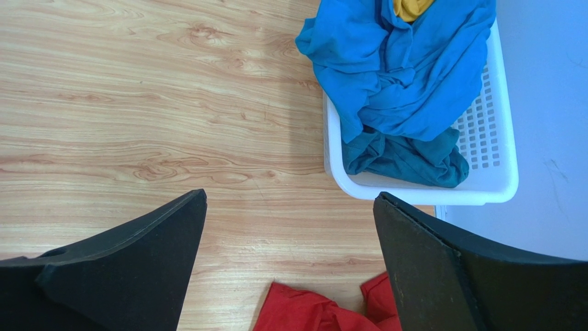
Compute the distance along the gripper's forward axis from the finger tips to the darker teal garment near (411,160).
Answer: Approximately 5.8 inches
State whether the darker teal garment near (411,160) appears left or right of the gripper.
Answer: Right
